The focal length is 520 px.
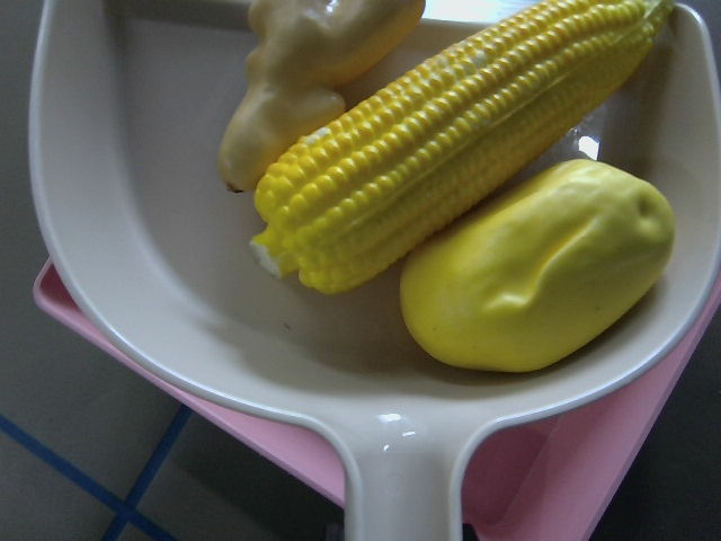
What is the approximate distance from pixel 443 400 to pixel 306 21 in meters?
0.138

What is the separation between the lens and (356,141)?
6.45 inches

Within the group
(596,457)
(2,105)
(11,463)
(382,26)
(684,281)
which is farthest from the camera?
(2,105)

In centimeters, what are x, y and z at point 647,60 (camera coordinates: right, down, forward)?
(11.1, -8.2, 20.2)

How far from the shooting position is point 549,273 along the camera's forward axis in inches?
6.21

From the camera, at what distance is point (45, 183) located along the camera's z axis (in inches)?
6.83

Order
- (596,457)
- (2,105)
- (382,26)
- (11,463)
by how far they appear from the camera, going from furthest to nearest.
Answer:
1. (2,105)
2. (11,463)
3. (596,457)
4. (382,26)

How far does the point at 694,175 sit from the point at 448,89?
0.098m

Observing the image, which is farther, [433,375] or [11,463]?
[11,463]

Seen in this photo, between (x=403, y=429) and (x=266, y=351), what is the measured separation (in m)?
0.066

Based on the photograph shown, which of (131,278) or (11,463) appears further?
(11,463)

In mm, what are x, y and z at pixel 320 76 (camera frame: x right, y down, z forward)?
(-14, -69, 184)

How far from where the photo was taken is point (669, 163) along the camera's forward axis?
0.649 feet

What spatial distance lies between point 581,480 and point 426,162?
0.213m

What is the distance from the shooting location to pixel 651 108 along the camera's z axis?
0.667 ft

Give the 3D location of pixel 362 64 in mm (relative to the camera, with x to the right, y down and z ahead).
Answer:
(0, -78, 195)

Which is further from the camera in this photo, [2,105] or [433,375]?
[2,105]

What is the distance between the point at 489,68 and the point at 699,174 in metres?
0.088

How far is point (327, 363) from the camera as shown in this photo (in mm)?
197

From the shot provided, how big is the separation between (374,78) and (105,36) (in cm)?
10.7

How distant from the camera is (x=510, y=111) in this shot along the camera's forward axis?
16.8 centimetres

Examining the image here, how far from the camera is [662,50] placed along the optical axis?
0.654 ft

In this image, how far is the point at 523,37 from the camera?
0.561ft
